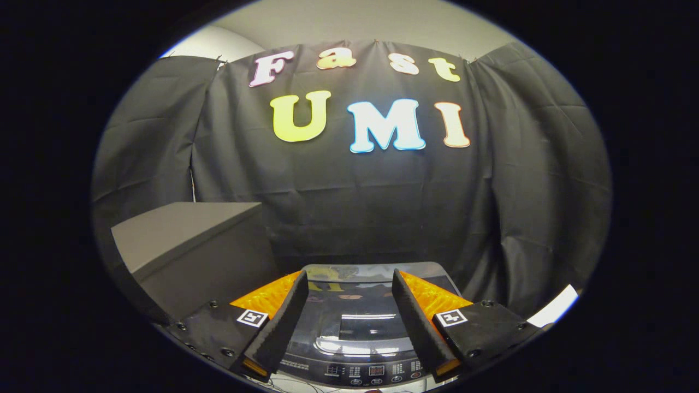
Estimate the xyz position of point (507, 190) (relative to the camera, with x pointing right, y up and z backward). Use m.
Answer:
(0.709, 0.071, -0.596)

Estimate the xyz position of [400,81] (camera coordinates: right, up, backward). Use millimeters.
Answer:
(242, 729, -692)

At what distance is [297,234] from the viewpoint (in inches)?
34.81

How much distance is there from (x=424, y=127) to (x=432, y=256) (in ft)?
2.537

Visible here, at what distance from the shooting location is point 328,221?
0.867 metres

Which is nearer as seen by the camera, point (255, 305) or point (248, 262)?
point (255, 305)

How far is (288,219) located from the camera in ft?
2.844

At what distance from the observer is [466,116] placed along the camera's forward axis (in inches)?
27.49

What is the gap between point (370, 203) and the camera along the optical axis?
0.833m

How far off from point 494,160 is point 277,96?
1.196 meters

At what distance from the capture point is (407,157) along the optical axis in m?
0.772

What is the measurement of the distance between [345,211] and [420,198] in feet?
1.196

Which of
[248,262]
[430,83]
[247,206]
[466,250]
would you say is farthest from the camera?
[466,250]

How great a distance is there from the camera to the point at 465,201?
799mm

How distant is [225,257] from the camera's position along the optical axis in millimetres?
213

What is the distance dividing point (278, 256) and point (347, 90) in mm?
1080

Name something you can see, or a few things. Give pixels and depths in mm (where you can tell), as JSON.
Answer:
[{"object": "control panel", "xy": [371, 372]}, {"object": "bright white strip", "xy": [554, 308]}, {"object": "grey box-like block", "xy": [191, 245]}, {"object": "washing machine", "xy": [355, 321]}, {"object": "black cloth wall", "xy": [382, 207], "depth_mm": 834}]

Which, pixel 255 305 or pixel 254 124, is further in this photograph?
pixel 254 124
